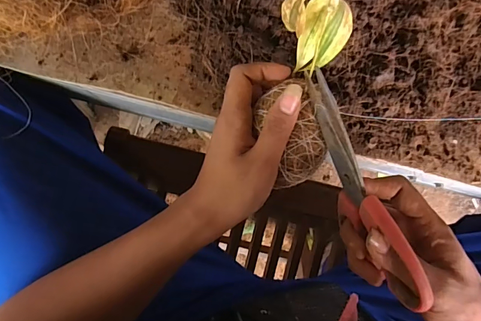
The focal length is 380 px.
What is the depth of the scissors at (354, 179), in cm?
28.2
